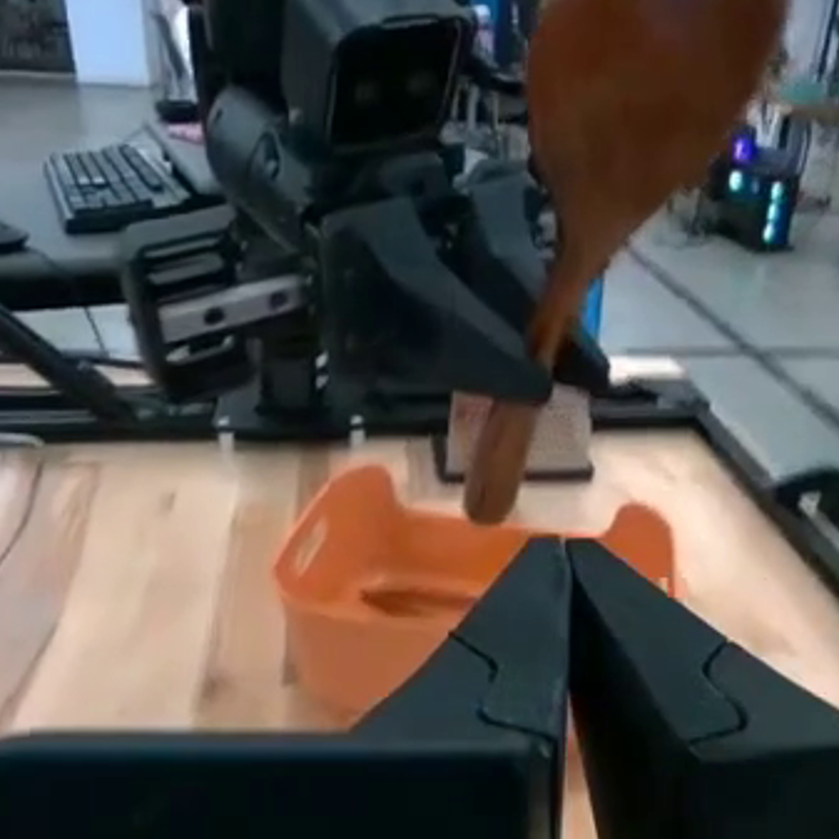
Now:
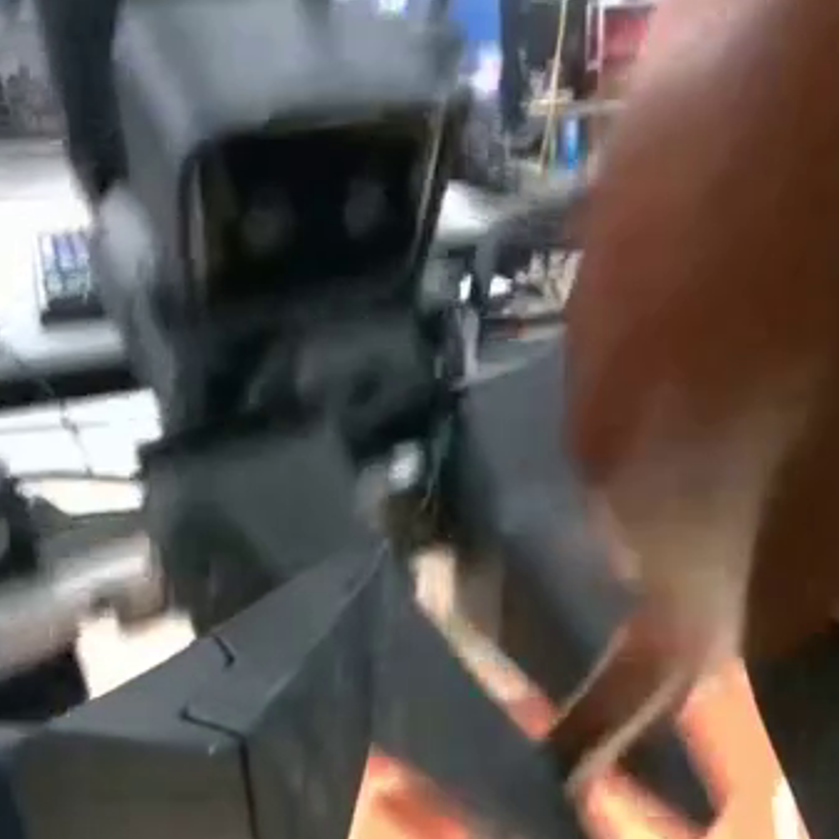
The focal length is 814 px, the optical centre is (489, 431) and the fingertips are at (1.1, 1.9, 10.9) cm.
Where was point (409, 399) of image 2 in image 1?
[441, 197]
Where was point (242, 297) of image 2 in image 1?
[348, 142]
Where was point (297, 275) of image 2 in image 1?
[380, 130]
